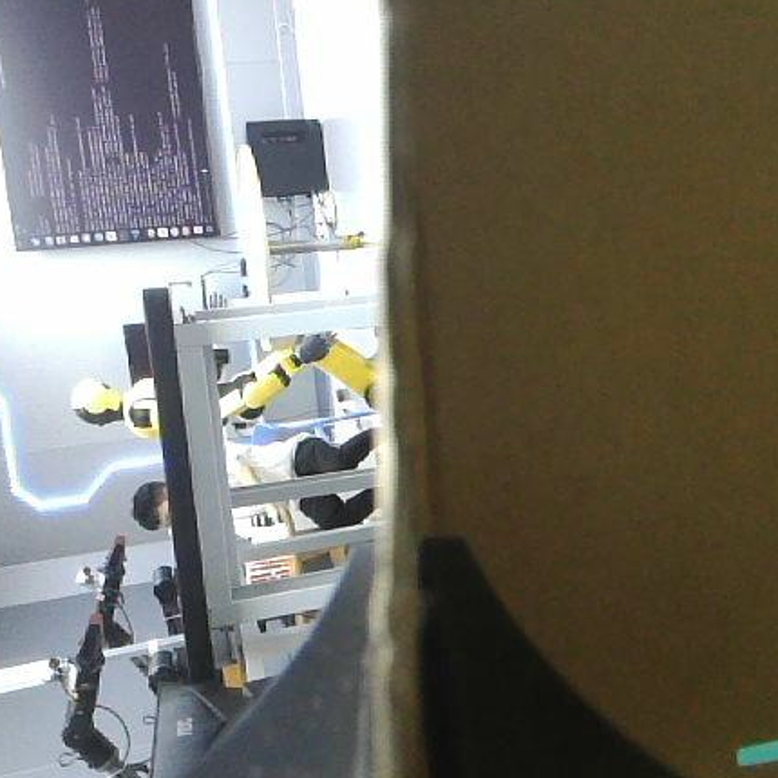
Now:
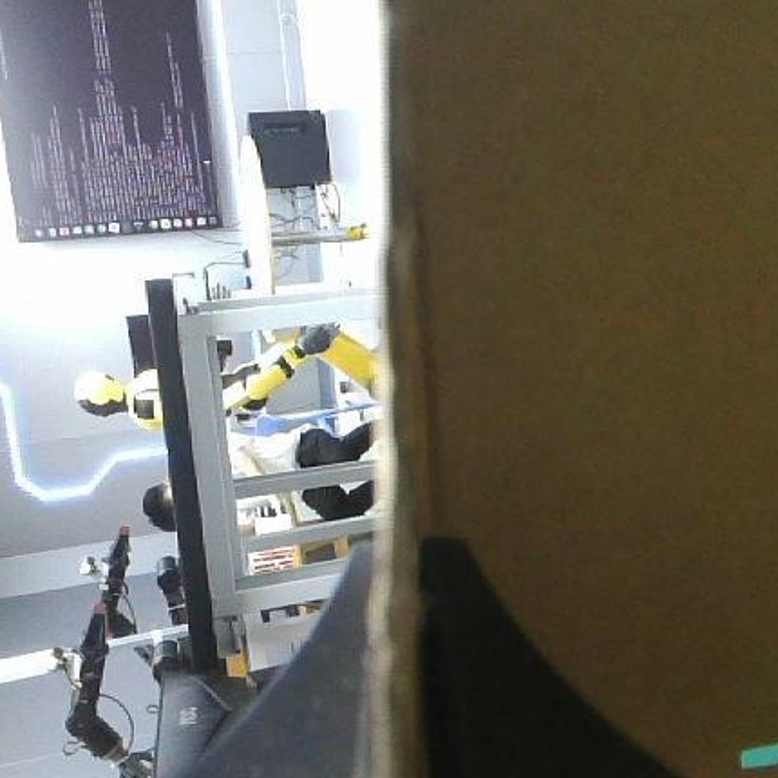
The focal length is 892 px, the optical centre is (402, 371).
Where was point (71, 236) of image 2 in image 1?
[68, 244]
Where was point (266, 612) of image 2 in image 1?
[263, 622]
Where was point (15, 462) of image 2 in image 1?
[11, 471]
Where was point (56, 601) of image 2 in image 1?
[53, 611]
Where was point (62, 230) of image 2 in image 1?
[59, 239]
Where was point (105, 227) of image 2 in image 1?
[102, 235]
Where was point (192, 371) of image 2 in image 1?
[189, 380]
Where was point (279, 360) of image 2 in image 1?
[276, 369]
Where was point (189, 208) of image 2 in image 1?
[186, 217]
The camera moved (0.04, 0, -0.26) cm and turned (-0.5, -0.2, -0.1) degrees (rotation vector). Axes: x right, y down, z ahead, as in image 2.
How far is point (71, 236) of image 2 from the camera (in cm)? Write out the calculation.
In image 1: (68, 244)
Lens distortion: small
With the camera's turn undone = (68, 244) rotated by (0.5, 0.2, 0.1) degrees = (71, 236)
Disparity in x = 71 - 71 = 0 px, too small to triangulate
Depth by eye: about 515.2 cm
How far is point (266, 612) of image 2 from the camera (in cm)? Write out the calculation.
In image 1: (263, 622)
Lens distortion: small
With the camera's turn undone = (263, 622) rotated by (0.5, 0.2, 0.1) degrees = (266, 613)
Disparity in y = 613 - 612 = 1 px, too small to triangulate
Depth by eye: about 164.4 cm
